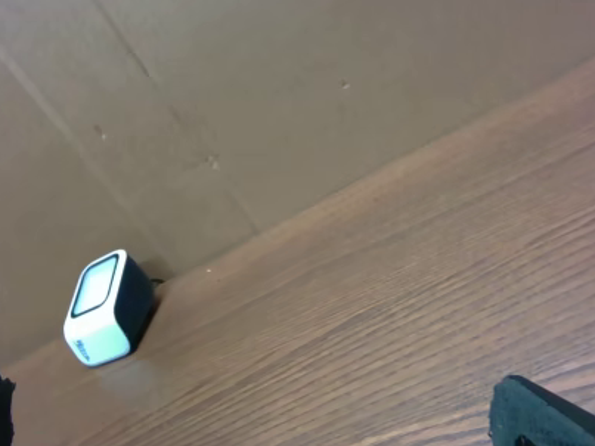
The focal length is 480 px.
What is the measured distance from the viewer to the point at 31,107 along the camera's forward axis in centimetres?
59.1

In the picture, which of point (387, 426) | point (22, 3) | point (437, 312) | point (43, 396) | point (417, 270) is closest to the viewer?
point (387, 426)

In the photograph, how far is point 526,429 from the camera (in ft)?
0.283

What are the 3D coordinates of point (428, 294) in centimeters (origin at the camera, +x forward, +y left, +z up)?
(38.4, -10.2, -5.6)

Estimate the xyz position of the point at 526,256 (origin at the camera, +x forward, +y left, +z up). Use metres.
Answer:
(0.363, -0.167, -0.024)

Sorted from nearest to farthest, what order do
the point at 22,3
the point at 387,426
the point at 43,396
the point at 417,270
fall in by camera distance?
the point at 387,426
the point at 417,270
the point at 22,3
the point at 43,396

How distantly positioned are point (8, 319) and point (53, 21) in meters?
0.499

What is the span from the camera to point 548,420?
8.0 centimetres

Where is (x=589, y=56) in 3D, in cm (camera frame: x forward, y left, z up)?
(55.5, -32.5, 18.6)

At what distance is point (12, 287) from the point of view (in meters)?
0.730

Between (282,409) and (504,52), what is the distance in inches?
17.90

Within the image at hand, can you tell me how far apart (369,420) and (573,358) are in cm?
12.6

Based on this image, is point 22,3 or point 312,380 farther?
point 22,3

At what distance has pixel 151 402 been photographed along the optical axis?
1.519 feet

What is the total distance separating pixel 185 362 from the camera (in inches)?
19.34

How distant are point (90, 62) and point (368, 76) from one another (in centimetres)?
33.4

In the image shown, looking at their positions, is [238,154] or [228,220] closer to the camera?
[238,154]

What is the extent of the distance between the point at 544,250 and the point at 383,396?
15.8 centimetres

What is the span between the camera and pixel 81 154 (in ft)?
2.035

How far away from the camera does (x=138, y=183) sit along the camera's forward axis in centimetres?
63.8

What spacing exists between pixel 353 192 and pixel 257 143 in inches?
5.35

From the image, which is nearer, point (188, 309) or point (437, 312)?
point (437, 312)

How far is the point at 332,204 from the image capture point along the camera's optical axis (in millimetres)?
611
